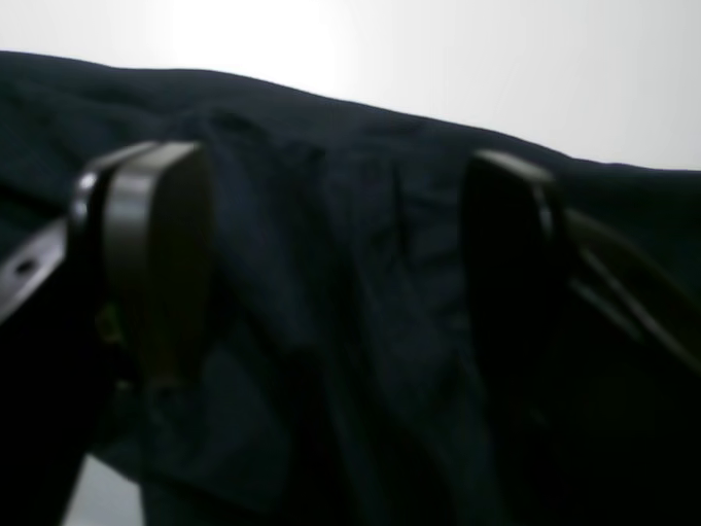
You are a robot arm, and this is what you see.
Point [453, 393] sits one hundred seventy-two millimetres from the camera.
Point [627, 320] has a depth from the camera of seventy-three millimetres.
Out of point [348, 402] and point [591, 75], closest to the camera is point [348, 402].
The z-distance from the camera to point [480, 62] is two hundred seventy-nine millimetres.
As far as I can tell, point [241, 409] is one hundred eighty-one millimetres from the camera.
The z-distance from the camera to point [346, 412] is one hundred sixty-eight millimetres.
The direct distance between point [480, 62] and point [591, 75] works out to fifty-two millimetres.
